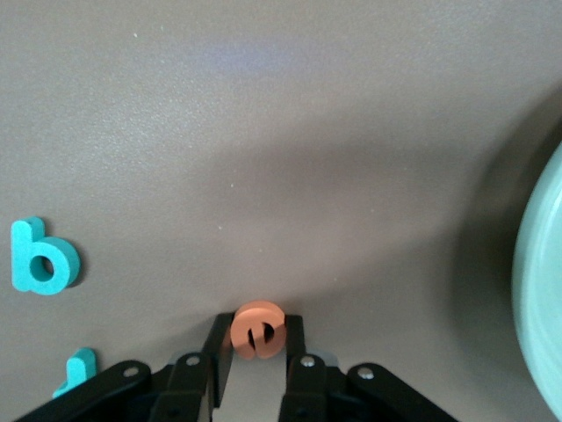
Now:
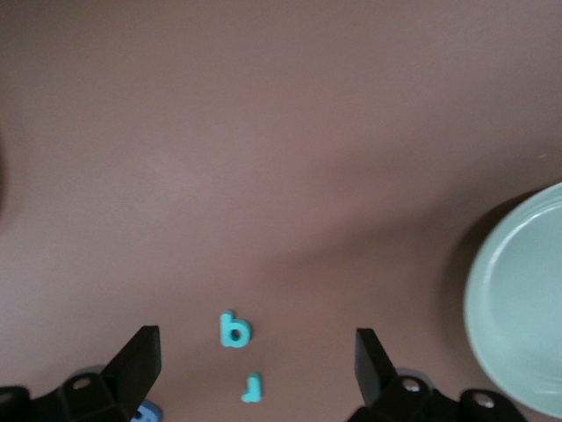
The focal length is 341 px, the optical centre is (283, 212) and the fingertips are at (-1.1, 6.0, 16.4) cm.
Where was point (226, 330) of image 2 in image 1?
[22, 256]
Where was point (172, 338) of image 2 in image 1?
out of view
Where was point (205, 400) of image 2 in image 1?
out of view
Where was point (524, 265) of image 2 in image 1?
out of view
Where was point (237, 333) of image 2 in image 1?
[47, 266]
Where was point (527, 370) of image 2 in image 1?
out of view
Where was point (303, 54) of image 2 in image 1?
out of view
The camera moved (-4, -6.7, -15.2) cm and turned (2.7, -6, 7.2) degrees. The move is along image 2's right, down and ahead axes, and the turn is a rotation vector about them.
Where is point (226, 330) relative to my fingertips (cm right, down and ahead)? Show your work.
Same point in image 1: (22, 256)
Lens distortion: small
Without the rotation = (22, 256) rotated by (-2.7, 6, -7.2) degrees = (80, 297)
Parallax in x = 80 - 226 = -146 px
Pixels from centre = 80 - 283 = -203 px
Depth = (focal length * move right - pixels from centre * move ahead) / parallax = (341 * (-4) - (-203) * (-15.2)) / (-146) = (-1364 - 3085.6) / (-146) = -4449.6 / (-146) = 30.5 cm
Right of the camera = (x - centre x) * depth / focal length = (226 - 283) * 30.5 / 341 = -5.1 cm
Down from the camera = (y - centre y) * depth / focal length = (330 - 212) * 30.5 / 341 = 10.6 cm
Offset = (right, down, depth) - fingertips = (-5.1, 10.6, 30.5) - (-1.1, 6.0, 16.4) = (-4.0, 4.6, 14.1) cm
Would the fingertips close on that exact spot? no
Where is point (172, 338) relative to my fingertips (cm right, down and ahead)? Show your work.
Same point in image 1: out of view, so can't triangulate
Depth by eye ~ 31.5 cm
Right of the camera ~ -10.3 cm
Down from the camera ~ 11.8 cm
Offset = (right, down, depth) - fingertips = (-10.3, 11.8, 31.5) - (-1.1, 6.0, 16.4) = (-9.2, 5.8, 15.1) cm
Would the fingertips close on that exact spot? no
